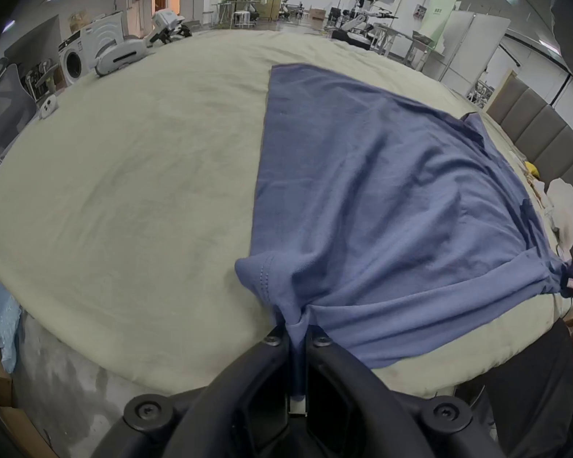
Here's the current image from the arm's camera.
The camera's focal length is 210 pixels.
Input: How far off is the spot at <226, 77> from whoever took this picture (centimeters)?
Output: That's 26.8 cm.
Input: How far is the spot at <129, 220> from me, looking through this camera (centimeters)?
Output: I'd say 13.6 cm.
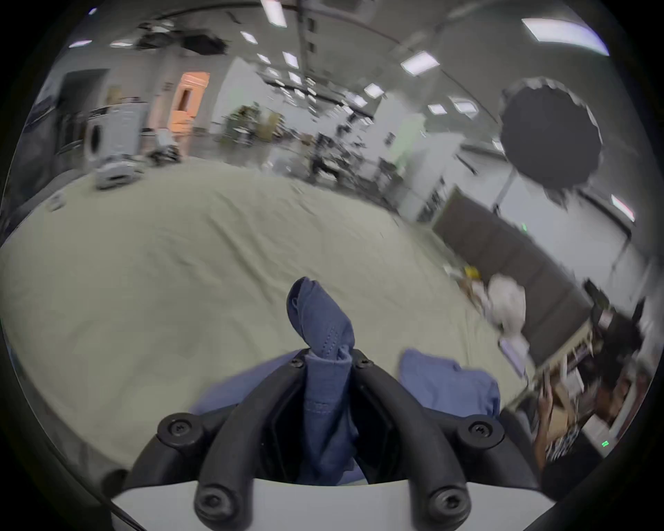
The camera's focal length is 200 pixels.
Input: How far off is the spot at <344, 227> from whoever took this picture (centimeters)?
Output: That's 67.7 cm.
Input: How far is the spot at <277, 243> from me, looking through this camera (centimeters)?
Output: I'd say 43.8 cm.
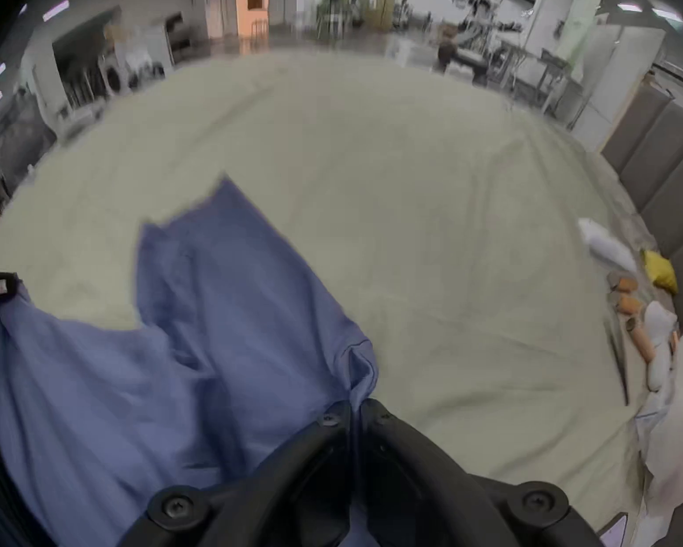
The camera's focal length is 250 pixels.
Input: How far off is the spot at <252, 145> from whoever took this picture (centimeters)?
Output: That's 24.9 cm.
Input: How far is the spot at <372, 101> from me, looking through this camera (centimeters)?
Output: I'd say 33.2 cm.
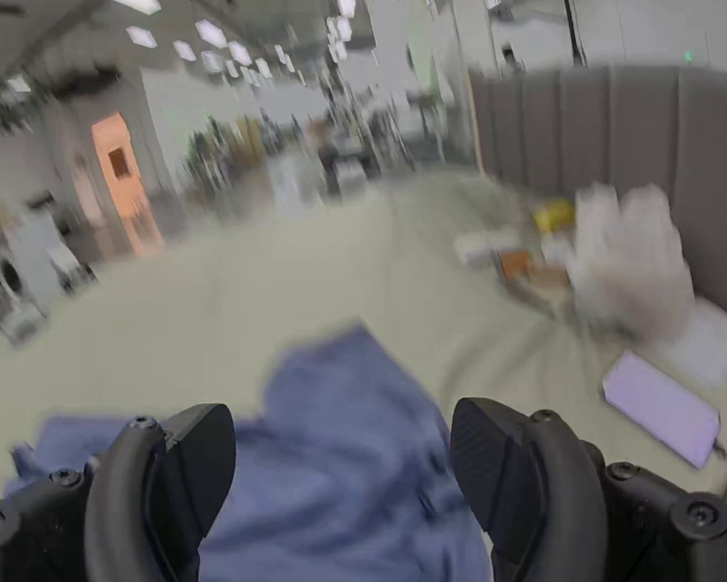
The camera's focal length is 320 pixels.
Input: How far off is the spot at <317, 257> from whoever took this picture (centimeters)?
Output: That's 72.2 cm.
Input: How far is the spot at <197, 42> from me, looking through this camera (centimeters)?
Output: I'd say 493.0 cm.
